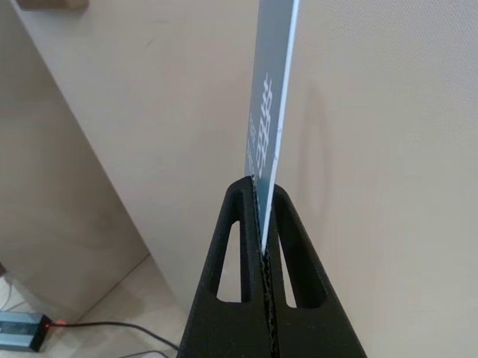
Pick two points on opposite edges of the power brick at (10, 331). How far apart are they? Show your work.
Actual size ~ 10.2 cm
Endpoints: (9, 350), (12, 312)
Size in pixels = sqrt((12 - 9)**2 + (350 - 312)**2) = 38 px
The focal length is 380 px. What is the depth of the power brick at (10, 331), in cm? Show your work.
Distance from the camera = focal length * actual size / size in pixels = 380 * 10.2 / 38 = 102.0 cm
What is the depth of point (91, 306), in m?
1.100
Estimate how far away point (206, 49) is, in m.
0.333
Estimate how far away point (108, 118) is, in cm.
47.7
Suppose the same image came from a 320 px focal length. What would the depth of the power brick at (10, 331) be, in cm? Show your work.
Distance from the camera = focal length * actual size / size in pixels = 320 * 10.2 / 38 = 85.9 cm
